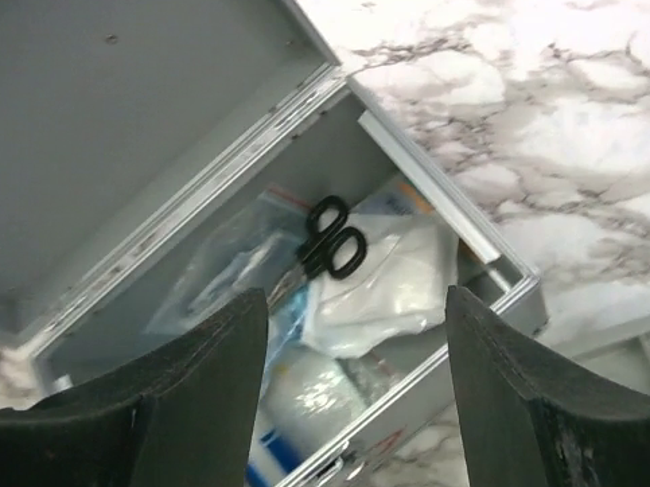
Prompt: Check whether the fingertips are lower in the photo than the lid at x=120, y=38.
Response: Yes.

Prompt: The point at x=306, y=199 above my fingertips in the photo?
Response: Yes.

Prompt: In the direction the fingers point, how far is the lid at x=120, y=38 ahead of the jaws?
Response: 0.165 metres.

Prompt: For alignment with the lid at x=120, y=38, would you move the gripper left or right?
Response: Left.

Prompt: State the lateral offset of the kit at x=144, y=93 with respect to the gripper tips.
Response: 0.120 metres left.

